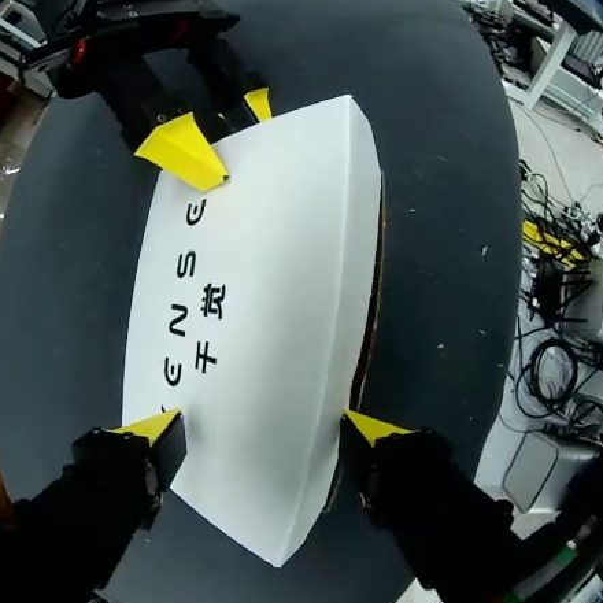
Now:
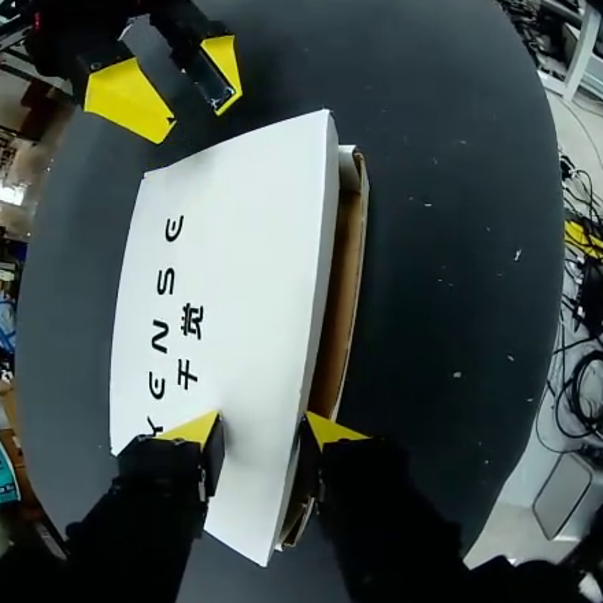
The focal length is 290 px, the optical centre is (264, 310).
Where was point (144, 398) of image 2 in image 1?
[159, 385]
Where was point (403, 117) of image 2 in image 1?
[390, 131]
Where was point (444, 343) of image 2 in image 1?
[428, 326]
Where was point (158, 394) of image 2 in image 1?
[173, 380]
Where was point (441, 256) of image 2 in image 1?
[423, 253]
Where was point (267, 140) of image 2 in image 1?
moved
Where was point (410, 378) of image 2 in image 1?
[400, 357]
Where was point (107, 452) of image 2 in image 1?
hidden
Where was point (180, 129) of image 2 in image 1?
hidden
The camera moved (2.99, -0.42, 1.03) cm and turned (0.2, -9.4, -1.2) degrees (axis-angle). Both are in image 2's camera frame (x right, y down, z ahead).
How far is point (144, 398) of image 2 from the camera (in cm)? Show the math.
Match in image 1: (159, 385)
Lens distortion: too large to triangulate
Estimated depth: about 13.9 cm
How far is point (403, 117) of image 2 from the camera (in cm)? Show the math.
Match in image 1: (390, 131)
Lens distortion: too large to triangulate
Estimated depth: about 13.1 cm
